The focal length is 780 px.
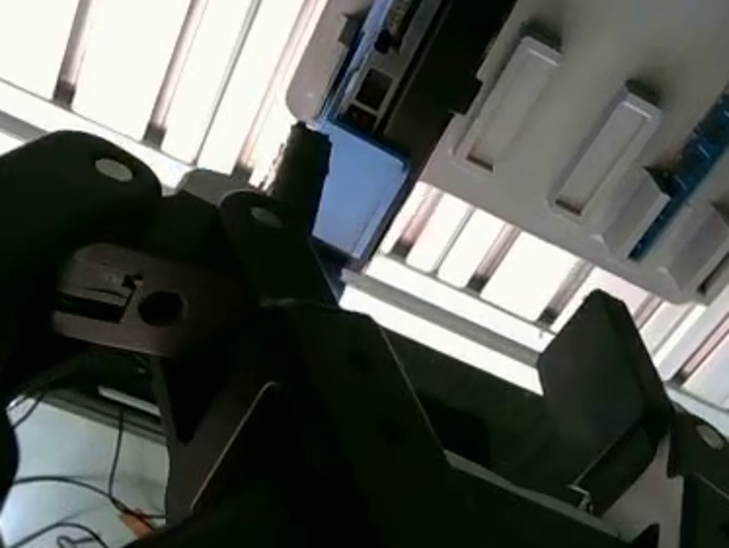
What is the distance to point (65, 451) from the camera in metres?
1.36

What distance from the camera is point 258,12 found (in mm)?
309

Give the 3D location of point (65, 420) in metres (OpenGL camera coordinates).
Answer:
(-0.507, -0.249, -1.322)

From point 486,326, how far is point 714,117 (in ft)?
0.46

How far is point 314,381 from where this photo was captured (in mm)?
82

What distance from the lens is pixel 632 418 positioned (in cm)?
12.1

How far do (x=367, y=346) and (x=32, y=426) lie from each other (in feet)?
4.56

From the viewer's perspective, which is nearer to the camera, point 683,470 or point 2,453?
point 2,453

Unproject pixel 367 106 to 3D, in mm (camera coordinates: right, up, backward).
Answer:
(1, 36, -167)

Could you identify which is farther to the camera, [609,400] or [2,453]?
[609,400]

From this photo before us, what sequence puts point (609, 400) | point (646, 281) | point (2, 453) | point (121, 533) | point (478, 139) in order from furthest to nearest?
point (121, 533), point (646, 281), point (478, 139), point (609, 400), point (2, 453)

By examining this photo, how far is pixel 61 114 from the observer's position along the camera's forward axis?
0.34 metres

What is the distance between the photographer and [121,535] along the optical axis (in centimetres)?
146.2

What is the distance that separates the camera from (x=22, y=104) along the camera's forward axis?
335mm

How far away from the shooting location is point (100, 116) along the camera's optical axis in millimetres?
336

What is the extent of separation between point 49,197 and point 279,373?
0.118 feet

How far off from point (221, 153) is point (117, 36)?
0.06 meters

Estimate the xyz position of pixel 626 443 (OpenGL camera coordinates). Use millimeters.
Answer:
(42, -27, -122)

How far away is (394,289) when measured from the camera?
0.37 m

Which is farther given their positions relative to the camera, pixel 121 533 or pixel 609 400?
pixel 121 533

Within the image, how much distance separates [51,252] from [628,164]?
10.52 inches

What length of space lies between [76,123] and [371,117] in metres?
0.21

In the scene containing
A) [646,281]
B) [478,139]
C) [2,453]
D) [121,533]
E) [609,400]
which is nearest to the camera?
[2,453]
